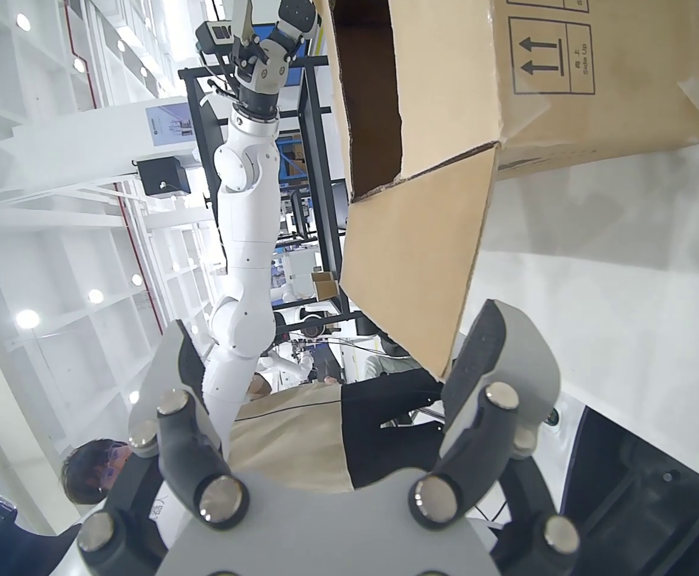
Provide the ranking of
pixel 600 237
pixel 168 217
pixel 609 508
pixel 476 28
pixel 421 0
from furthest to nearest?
pixel 168 217
pixel 609 508
pixel 600 237
pixel 421 0
pixel 476 28

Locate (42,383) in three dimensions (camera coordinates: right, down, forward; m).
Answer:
(-3.164, 0.985, 2.735)

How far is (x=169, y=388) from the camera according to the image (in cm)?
8.3

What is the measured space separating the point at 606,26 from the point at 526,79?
6.0cm

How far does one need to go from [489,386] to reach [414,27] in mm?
217

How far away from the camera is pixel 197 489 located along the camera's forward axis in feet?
0.192

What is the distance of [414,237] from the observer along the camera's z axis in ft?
0.666

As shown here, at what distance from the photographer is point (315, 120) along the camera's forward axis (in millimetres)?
816

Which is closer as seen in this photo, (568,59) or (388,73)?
(568,59)

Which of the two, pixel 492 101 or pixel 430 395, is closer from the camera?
pixel 492 101

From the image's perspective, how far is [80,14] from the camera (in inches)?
134.05

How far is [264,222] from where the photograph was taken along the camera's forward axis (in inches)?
20.54

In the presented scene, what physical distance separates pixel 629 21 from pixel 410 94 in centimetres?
12.4

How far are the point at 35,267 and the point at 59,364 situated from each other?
1103mm

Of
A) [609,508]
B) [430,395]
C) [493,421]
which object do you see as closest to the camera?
[493,421]

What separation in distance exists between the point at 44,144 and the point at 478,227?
4.623 meters

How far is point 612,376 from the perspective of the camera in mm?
259

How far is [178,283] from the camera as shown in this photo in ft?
17.301

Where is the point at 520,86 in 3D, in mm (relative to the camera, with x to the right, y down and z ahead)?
(81, -95, 131)

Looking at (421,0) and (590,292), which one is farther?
(590,292)

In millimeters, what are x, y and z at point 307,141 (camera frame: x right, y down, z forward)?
(-157, -536, 1060)

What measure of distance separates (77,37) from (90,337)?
13.391 feet

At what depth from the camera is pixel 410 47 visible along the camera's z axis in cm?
18.4
